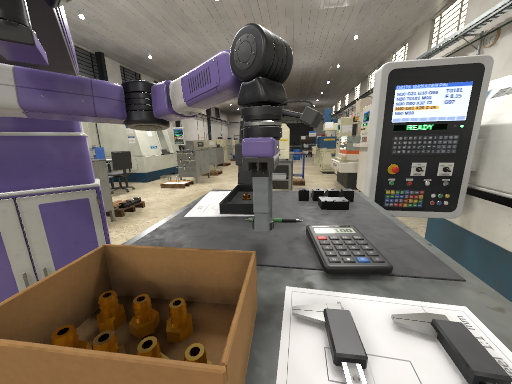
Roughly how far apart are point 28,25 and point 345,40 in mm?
8467

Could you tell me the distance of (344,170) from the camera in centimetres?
478.9

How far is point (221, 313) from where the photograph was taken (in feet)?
0.795

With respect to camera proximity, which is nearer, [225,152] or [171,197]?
[171,197]

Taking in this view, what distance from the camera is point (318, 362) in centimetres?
19.0

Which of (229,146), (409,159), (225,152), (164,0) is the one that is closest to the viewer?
(409,159)

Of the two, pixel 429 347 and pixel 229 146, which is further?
pixel 229 146

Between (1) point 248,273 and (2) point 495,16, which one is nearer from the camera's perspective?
(1) point 248,273

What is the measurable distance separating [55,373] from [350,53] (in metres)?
9.835

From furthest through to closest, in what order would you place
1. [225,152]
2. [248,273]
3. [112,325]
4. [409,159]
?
[225,152], [409,159], [112,325], [248,273]

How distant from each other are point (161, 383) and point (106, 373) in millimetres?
34

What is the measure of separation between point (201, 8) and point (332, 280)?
6571 millimetres

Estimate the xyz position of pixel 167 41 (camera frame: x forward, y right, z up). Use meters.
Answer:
(6.536, -2.720, 4.625)

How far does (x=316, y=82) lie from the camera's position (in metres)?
11.462

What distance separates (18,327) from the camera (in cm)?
17.6

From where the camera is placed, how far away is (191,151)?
5.814m

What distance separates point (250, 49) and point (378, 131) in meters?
1.409

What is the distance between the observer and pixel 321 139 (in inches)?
278.84

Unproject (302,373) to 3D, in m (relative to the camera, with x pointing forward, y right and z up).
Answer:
(0.182, 0.040, -0.155)

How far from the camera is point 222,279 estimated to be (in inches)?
9.75

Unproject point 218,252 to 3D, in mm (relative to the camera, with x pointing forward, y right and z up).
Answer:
(240, -42, -68)

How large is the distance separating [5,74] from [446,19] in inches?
310.12

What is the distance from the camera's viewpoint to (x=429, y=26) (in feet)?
18.385
